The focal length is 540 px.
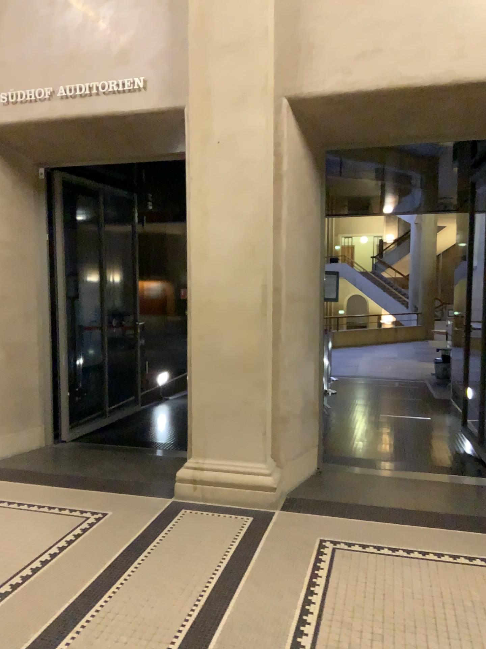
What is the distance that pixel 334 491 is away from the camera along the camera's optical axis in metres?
3.80

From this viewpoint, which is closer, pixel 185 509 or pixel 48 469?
pixel 185 509

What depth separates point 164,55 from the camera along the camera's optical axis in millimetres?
3863

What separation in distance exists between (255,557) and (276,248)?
191 centimetres

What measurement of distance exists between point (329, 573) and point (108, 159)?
3.55 meters

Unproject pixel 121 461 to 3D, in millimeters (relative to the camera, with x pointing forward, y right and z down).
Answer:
(4480, -997, 1189)

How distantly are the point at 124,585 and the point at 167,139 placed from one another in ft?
10.2

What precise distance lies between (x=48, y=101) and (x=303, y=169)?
2.01 m

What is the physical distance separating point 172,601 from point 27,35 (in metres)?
4.06

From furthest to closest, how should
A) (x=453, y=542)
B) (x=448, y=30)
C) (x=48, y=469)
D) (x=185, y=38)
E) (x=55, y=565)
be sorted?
(x=48, y=469), (x=185, y=38), (x=448, y=30), (x=453, y=542), (x=55, y=565)

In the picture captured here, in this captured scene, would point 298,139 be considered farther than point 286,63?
Yes

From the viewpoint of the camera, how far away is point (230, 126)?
3.57 m

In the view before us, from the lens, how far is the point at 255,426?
144 inches

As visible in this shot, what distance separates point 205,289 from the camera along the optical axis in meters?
3.69

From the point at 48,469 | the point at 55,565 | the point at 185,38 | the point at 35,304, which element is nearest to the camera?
the point at 55,565

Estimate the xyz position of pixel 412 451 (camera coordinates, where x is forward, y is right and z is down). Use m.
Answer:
(4.61, 1.45, 1.14)

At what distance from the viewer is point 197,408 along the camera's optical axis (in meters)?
3.78

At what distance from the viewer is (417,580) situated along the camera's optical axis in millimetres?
2682

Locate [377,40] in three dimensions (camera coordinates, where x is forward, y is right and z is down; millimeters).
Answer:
(3465, 865, -1768)

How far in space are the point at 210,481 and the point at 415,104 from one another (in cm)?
286

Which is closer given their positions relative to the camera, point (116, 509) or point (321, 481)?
point (116, 509)

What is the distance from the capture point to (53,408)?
4.97 meters

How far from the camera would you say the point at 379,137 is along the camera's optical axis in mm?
3902
